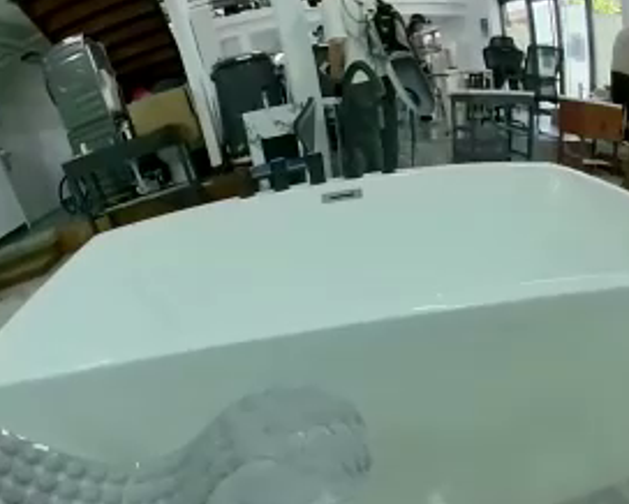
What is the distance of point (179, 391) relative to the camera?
0.37 m

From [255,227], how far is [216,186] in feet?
8.51

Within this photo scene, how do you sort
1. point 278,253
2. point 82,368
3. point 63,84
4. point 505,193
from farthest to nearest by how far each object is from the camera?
point 63,84 → point 505,193 → point 278,253 → point 82,368

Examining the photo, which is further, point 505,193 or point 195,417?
point 505,193

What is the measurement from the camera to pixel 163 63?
3.93 meters

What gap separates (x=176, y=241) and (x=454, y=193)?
65.2 cm

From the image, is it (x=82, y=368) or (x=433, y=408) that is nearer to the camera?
(x=82, y=368)

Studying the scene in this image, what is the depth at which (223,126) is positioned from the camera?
3.37 metres

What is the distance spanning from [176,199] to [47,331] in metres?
2.80

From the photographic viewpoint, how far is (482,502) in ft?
1.93

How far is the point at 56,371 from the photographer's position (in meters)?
0.33

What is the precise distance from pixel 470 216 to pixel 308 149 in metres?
2.01

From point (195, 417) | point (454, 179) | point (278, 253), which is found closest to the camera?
point (195, 417)

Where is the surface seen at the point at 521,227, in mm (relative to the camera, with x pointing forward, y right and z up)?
(648, 373, 60)

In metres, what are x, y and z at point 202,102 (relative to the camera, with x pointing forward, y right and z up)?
(3.206, -0.951, 1.420)

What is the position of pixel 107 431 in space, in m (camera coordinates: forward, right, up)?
(0.373, -0.278, -0.235)

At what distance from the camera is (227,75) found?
3.23 meters

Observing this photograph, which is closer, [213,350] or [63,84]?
[213,350]

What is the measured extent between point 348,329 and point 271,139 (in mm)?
2577

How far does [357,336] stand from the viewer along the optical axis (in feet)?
1.26

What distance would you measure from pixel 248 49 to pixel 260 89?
51.6 centimetres

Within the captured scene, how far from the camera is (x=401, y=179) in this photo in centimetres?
101.4

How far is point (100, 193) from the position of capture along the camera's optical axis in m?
2.94
